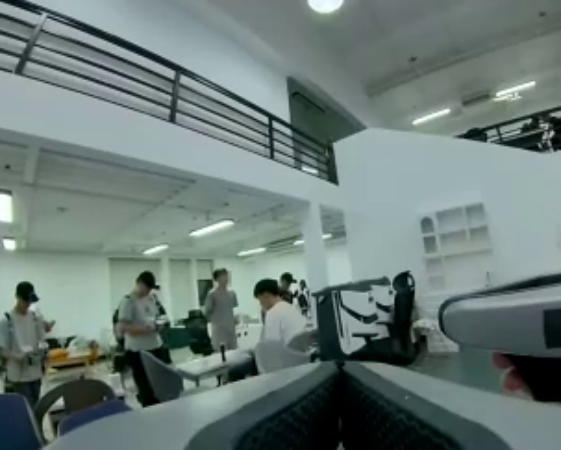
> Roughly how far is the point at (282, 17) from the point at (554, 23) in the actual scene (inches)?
265.5 inches.
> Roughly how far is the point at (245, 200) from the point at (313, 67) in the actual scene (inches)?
134.9 inches.
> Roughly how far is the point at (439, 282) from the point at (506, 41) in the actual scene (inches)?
267.2 inches.
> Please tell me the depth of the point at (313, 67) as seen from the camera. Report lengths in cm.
570.3 centimetres.
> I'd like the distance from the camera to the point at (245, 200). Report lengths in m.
4.847 metres.
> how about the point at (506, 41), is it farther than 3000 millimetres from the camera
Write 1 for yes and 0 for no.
1
